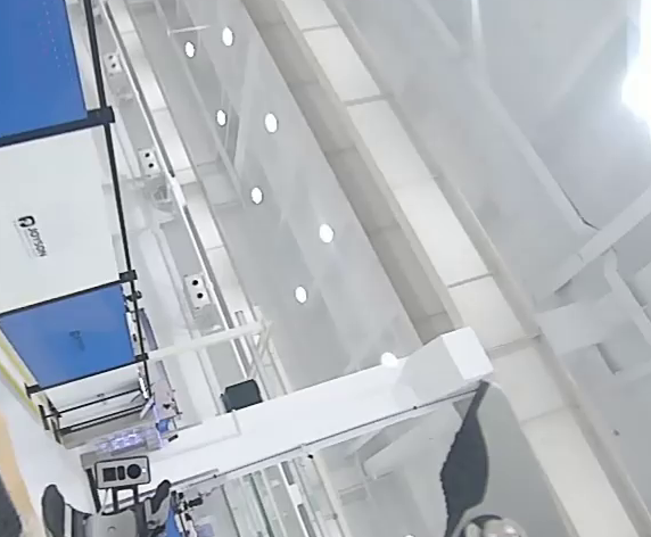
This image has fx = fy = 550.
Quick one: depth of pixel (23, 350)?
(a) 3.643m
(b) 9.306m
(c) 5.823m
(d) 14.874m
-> (a) 3.643m
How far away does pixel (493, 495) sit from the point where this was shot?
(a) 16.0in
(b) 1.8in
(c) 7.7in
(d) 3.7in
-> (d) 3.7in
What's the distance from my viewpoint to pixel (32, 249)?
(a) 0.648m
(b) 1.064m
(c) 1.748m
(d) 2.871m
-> (d) 2.871m
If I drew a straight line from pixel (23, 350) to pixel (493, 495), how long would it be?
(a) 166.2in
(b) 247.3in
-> (a) 166.2in
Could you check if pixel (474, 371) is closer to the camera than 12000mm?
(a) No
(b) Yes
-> (b) Yes
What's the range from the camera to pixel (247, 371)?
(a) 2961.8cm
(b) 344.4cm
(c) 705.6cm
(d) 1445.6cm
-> (c) 705.6cm
